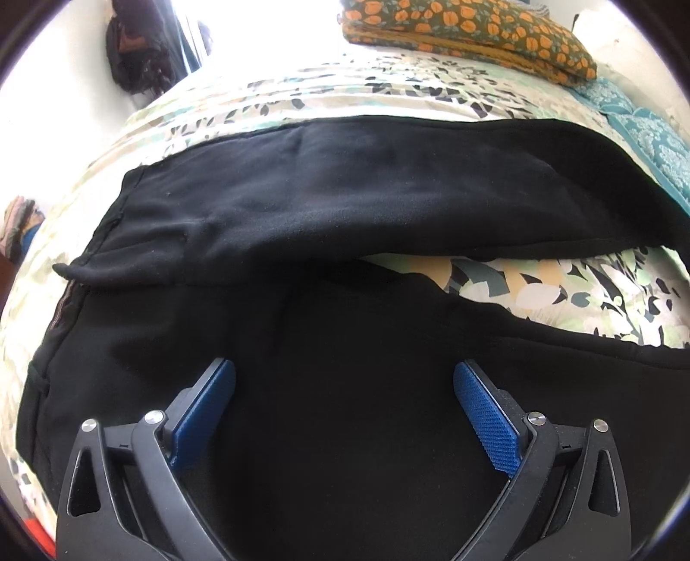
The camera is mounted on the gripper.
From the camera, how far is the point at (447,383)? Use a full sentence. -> In this image, the depth of the point at (447,383) is roughly 10.1 centimetres.
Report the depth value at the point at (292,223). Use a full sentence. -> The point at (292,223) has a depth from the camera of 11.4 centimetres.
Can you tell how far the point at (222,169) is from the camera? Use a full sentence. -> In camera coordinates, the point at (222,169) has a depth of 19.2 centimetres.
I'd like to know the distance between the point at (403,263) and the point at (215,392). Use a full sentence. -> The segment joining the point at (403,263) and the point at (215,392) has a length of 11.3 centimetres.
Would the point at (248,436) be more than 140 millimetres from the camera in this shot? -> no
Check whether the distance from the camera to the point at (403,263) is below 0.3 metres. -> yes
